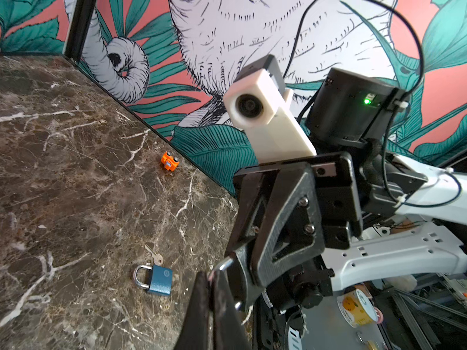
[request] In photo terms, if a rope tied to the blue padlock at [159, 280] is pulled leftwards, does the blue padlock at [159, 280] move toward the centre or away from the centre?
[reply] Away from the centre
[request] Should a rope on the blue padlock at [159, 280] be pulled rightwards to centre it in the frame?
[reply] Yes
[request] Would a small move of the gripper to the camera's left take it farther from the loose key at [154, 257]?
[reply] No
